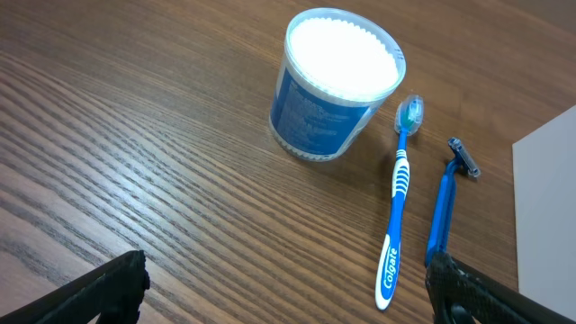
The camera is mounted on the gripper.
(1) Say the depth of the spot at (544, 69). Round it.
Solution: 16 in
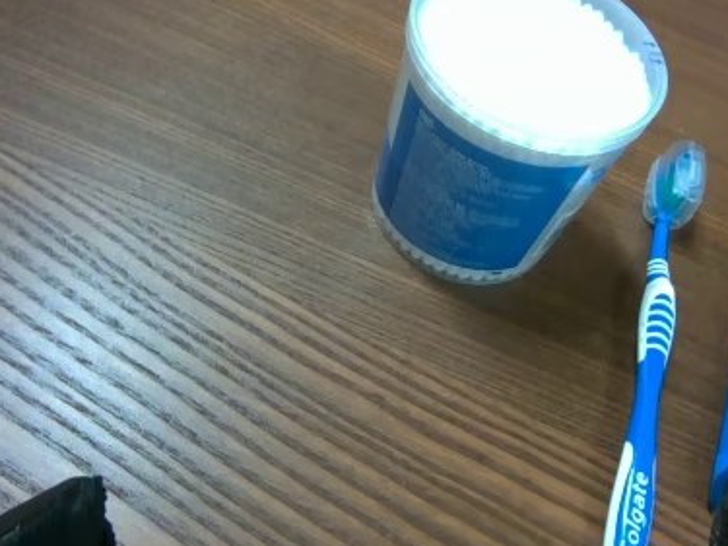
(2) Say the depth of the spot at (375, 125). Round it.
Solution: 11 in
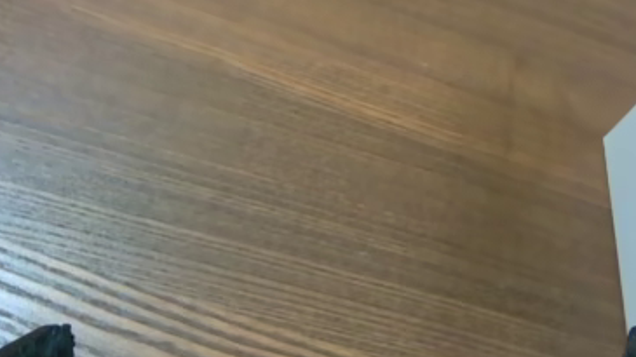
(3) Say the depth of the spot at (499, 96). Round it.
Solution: 13 in
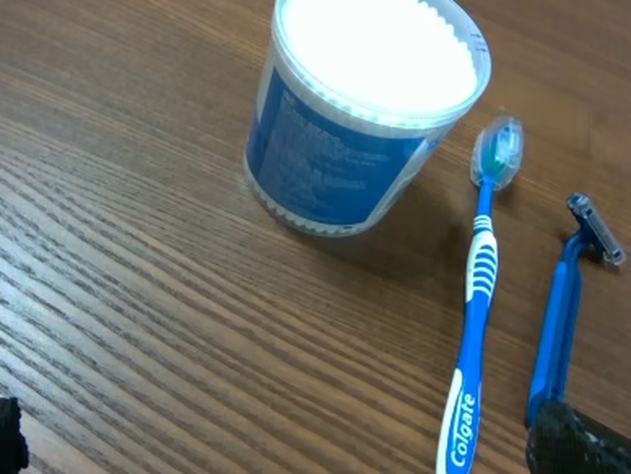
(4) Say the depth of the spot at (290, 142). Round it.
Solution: 8 in
